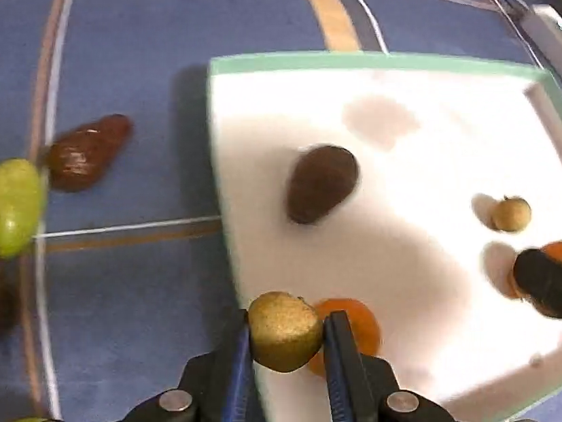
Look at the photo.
The physical width of the small yellow fruit at (285, 326) comes out to 0.8 inches.
The small yellow fruit at (285, 326) sits 4.2 inches from the camera.
